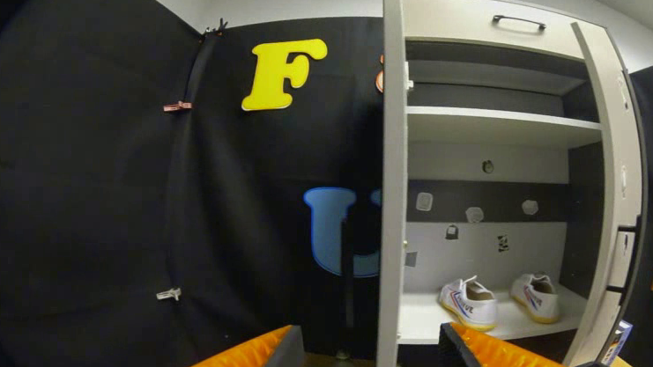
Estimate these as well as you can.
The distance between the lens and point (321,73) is 93.1 cm.
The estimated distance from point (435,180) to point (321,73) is 58.8 cm.
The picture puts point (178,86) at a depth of 92.2 cm.
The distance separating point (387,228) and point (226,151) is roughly 87.0 cm.
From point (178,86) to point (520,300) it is 132.3 cm.
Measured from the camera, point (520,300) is 47.6 cm away.
